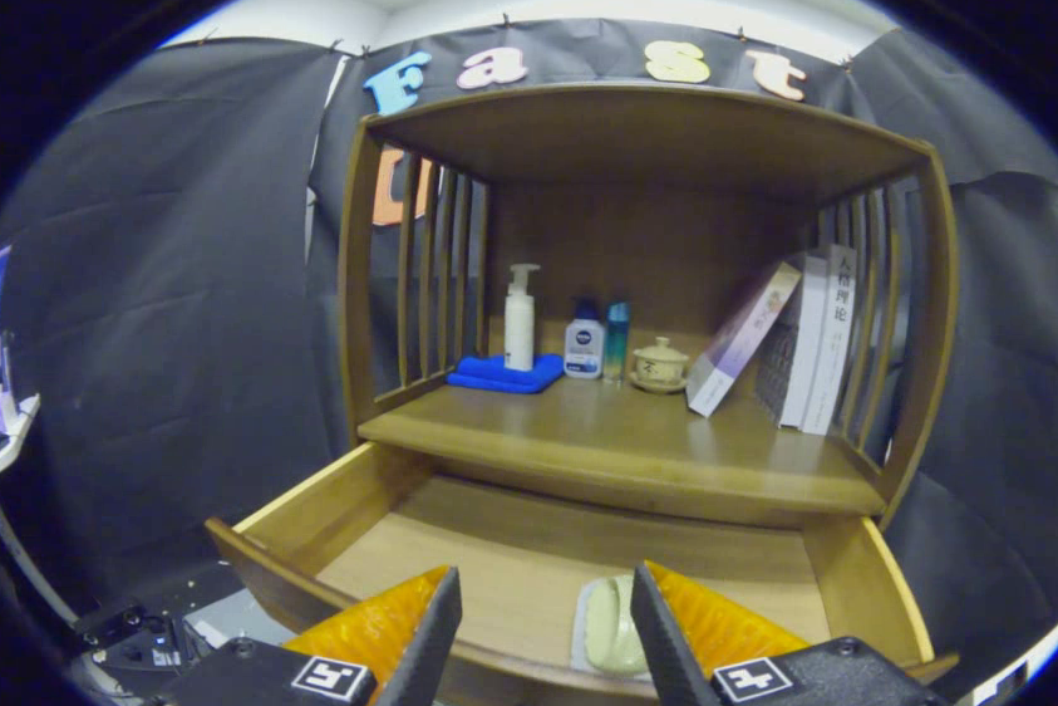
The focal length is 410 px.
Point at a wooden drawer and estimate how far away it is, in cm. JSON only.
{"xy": [384, 520], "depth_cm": 42.0}
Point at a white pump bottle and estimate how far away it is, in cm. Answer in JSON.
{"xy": [518, 303], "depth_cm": 59.1}
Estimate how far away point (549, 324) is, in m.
0.665
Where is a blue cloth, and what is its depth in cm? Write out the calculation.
Position in the image: (478, 372)
Edges: (449, 376), (561, 373)
Span in pixels = √((561 - 449)² + (376 - 373)²) = 112 px
Actual span ≈ 16.5 cm
Distance from the camera = focal length × actual span / span in pixels = 410 × 16.5 / 112 = 60.4 cm
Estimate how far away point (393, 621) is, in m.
0.097
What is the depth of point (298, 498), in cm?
29.8
